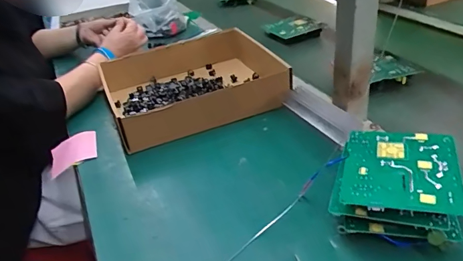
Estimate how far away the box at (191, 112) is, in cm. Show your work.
Edges: (114, 120), (288, 64)
True span: about 34.2 cm
Span in the image = sqrt((288 - 114)^2 + (120 - 64)^2) = 183 px
Focal length: about 400 px
Distance = focal length * true span / span in the image = 400 * 34.2 / 183 = 74.8 cm
